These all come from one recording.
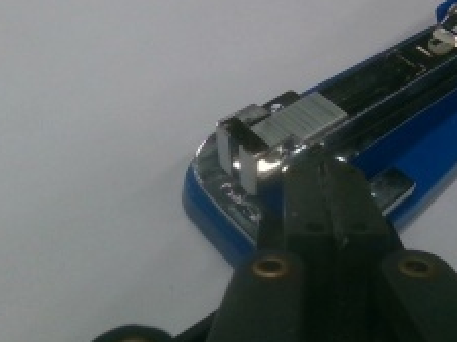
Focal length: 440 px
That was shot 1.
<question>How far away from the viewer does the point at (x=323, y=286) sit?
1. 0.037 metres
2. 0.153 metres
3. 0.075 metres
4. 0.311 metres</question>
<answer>3.</answer>
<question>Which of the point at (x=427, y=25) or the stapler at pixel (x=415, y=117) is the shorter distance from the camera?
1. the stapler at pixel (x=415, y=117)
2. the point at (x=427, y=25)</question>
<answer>1.</answer>
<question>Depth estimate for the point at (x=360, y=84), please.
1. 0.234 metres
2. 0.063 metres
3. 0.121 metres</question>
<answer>3.</answer>
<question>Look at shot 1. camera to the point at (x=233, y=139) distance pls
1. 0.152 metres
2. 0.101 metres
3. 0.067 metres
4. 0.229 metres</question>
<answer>2.</answer>
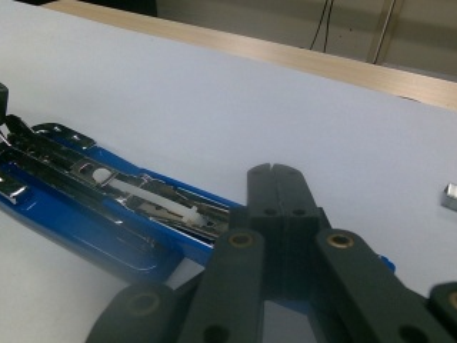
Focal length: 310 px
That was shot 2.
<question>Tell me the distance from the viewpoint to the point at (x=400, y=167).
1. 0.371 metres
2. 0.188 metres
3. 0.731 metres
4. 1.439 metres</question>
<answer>2.</answer>
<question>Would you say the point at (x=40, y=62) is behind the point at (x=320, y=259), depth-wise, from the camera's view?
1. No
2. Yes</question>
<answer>2.</answer>
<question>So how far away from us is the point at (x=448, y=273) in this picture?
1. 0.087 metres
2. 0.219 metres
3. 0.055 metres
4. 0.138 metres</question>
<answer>4.</answer>
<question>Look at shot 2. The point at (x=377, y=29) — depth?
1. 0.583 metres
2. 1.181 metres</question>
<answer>2.</answer>
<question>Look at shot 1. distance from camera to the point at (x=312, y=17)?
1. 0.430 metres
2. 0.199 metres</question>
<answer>2.</answer>
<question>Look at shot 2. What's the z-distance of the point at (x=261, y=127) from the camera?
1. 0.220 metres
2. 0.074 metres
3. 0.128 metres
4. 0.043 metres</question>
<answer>1.</answer>
